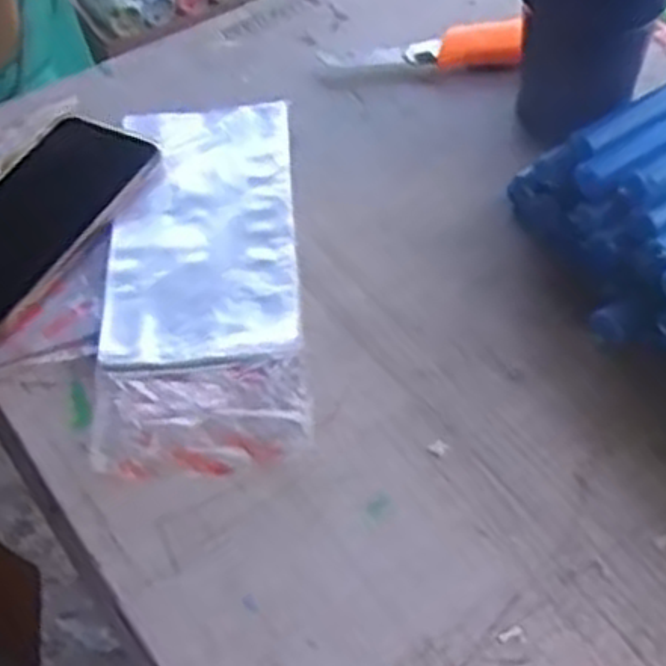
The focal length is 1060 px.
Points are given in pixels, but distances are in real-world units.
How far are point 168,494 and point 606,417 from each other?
0.707 ft

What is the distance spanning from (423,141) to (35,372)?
0.908ft

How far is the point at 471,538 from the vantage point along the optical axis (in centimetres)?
47.4

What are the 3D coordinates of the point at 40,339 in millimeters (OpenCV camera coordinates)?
(-154, 3, 559)

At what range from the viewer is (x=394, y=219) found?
61.4 cm

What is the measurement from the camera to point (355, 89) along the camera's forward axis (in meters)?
0.69

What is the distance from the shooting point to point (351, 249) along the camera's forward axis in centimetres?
59.6

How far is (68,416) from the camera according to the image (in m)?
0.53

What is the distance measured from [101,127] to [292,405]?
0.791 ft

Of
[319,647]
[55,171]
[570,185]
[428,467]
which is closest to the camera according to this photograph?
[319,647]

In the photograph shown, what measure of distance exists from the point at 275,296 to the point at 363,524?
0.14 m

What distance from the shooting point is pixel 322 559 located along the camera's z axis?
46.9cm

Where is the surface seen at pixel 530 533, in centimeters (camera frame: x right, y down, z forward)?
(8.9, 9.1, 48.0)

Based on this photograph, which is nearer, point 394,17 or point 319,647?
point 319,647

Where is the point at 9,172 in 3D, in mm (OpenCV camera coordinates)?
(-192, -95, 629)

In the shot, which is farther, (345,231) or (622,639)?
(345,231)

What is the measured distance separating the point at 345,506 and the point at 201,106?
1.025ft

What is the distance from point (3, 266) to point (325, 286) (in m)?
0.18

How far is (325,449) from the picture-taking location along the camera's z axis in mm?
511

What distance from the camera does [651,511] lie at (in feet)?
1.61

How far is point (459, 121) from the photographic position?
26.61 inches

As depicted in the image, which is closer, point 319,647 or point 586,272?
point 319,647

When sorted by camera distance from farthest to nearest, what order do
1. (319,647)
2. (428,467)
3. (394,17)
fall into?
(394,17) > (428,467) > (319,647)
